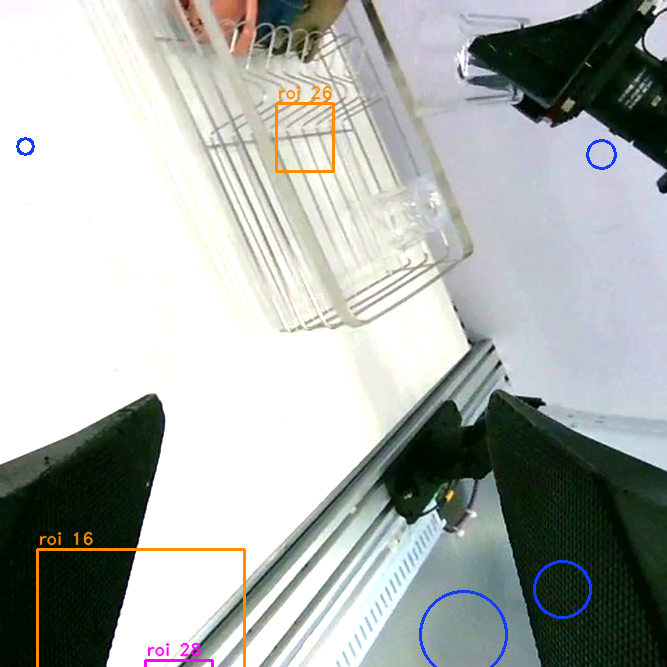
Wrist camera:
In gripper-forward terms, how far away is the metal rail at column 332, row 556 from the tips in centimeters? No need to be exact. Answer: about 9 centimetres
